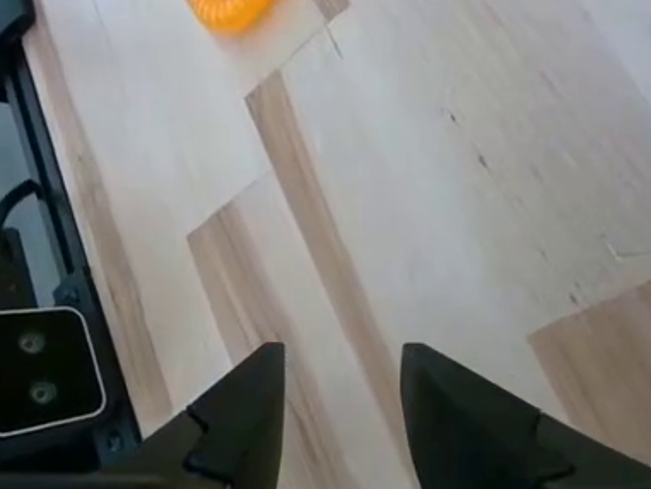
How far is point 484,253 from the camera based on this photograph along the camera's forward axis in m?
0.135

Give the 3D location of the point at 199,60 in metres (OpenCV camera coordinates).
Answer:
(-0.043, -0.063, 0.190)

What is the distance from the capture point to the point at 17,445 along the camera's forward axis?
0.168 meters

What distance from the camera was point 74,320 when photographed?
0.655 ft

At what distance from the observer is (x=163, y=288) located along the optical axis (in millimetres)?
196

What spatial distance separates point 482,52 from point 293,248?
73 mm

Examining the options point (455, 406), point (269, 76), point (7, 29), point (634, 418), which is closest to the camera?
point (455, 406)

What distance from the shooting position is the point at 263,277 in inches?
6.74

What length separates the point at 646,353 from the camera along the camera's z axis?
116 millimetres

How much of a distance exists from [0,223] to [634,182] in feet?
0.714

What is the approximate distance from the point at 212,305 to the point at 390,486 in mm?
79

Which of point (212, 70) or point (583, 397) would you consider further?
point (212, 70)

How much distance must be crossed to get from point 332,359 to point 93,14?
0.173m

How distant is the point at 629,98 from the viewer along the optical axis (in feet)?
0.395

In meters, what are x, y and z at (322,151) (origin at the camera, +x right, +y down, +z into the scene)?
(-0.001, -0.027, 0.161)

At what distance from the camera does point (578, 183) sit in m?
0.125

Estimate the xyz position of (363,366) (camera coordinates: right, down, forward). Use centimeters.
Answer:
(1.0, 3.3, 15.1)

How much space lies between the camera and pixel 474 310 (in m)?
0.136

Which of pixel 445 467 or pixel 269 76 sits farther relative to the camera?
pixel 269 76

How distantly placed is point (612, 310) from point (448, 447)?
6.0 cm

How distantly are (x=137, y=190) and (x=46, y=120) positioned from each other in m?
0.073

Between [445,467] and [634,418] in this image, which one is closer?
[445,467]

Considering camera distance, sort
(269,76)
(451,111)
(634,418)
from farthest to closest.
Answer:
(269,76)
(451,111)
(634,418)
